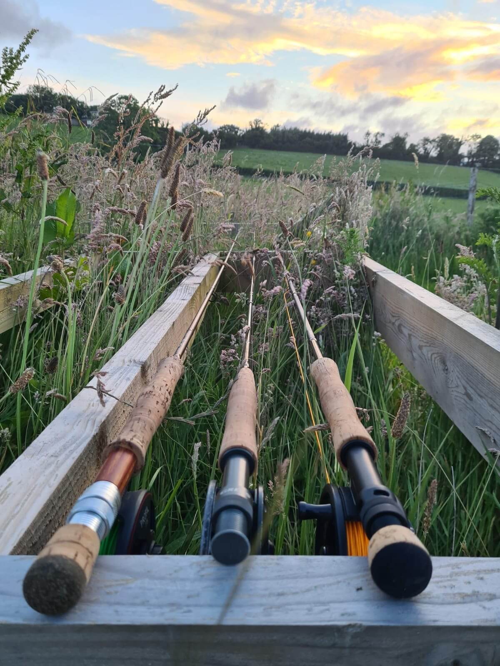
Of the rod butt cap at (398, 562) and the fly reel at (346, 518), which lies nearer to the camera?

rod butt cap

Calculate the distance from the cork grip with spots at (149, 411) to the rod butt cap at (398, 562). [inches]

9.2

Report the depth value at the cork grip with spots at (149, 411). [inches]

20.1

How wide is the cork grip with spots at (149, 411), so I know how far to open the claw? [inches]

1.0

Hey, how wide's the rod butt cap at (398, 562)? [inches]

1.3

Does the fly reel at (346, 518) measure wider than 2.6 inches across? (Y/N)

N.

